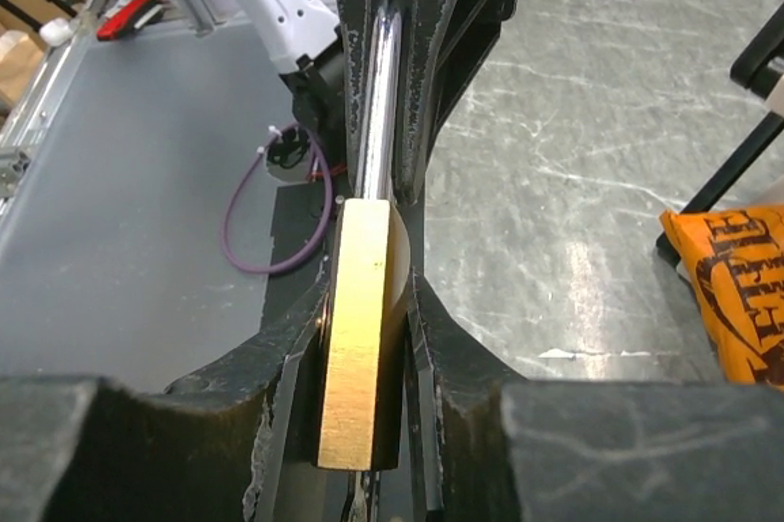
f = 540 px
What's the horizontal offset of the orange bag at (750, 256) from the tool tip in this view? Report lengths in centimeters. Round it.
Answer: Right: 27cm
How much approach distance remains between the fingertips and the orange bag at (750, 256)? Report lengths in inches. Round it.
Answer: 6in
